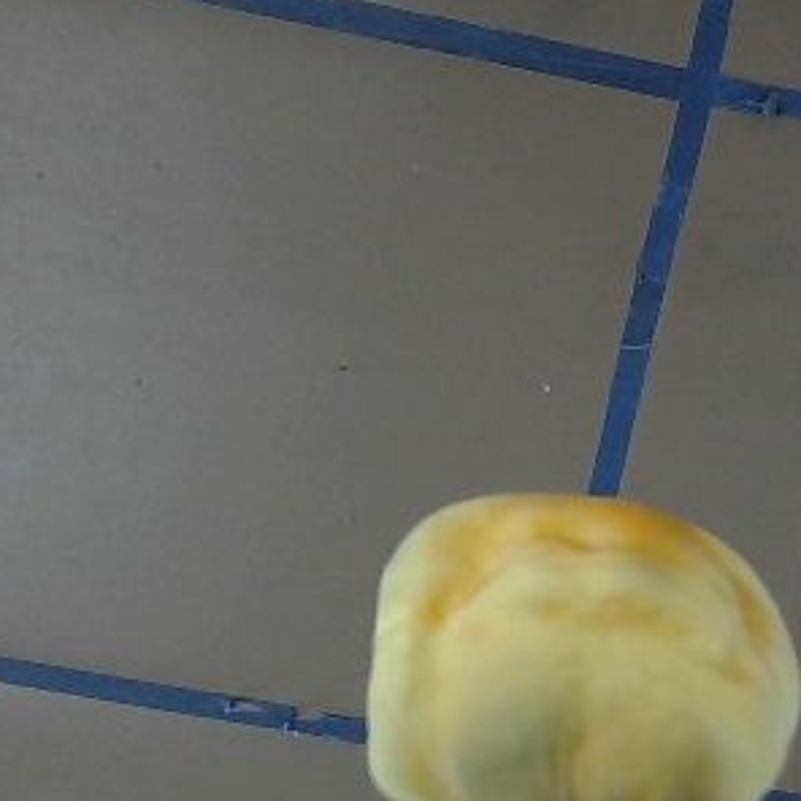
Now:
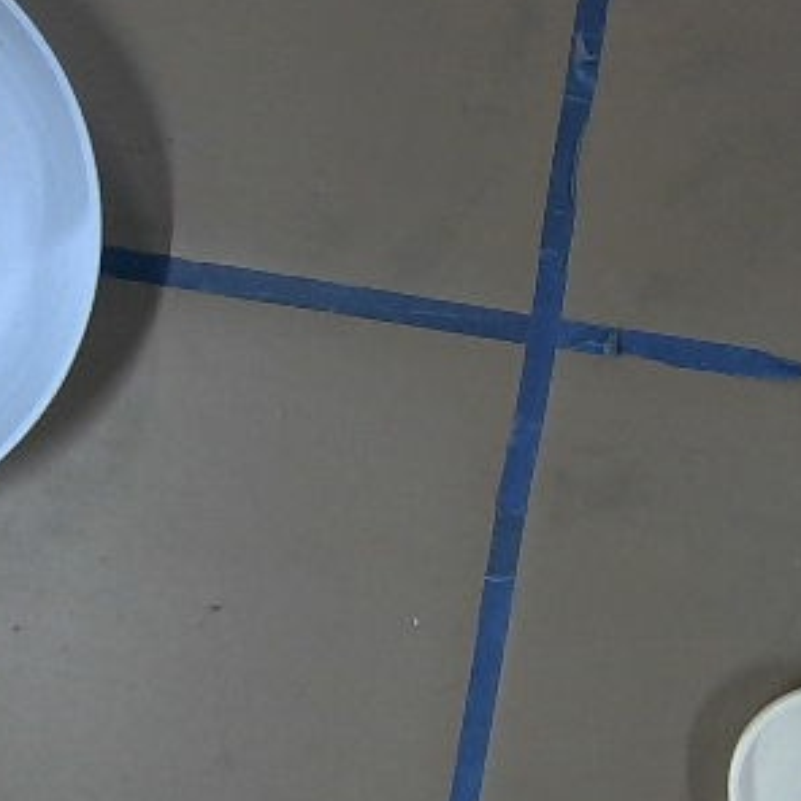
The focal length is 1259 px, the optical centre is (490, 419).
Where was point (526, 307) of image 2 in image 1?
[682, 60]
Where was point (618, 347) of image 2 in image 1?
[777, 108]
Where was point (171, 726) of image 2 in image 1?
[297, 484]
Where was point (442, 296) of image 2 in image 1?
[594, 45]
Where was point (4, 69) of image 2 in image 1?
out of view
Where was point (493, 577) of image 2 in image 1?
[630, 346]
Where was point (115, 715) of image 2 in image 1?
[240, 472]
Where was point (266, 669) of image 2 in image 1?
[394, 431]
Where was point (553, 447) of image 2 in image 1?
[700, 214]
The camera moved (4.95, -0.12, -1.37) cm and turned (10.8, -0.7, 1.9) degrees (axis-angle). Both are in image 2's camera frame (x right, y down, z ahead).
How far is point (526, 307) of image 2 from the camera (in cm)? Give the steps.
Match in image 1: (682, 60)
Lens distortion: small
Corrected for the turn = (682, 60) rotated by (-10.8, 0.7, -1.9) degrees = (683, 300)
Parallax in x = 683 - 526 = 157 px
Pixels from centre = 683 - 490 = 193 px
Depth = (focal length · move right - pixels from centre · move ahead) / parallax = (1259 · 4.95 - 193 · (-1.37)) / 157 = (6232.05 - (-264.41)) / 157 = 6496.46 / 157 = 41.4 cm
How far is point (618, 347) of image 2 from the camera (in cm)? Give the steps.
Match in image 1: (777, 108)
Lens distortion: small
Corrected for the turn = (777, 108) rotated by (-10.8, 0.7, -1.9) degrees = (778, 342)
Parallax in x = 778 - 618 = 160 px
Pixels from centre = 778 - 490 = 288 px
Depth = (focal length · move right - pixels from centre · move ahead) / parallax = (1259 · 4.95 - 288 · (-1.37)) / 160 = (6232.05 - (-394.56)) / 160 = 6626.61 / 160 = 41.4 cm
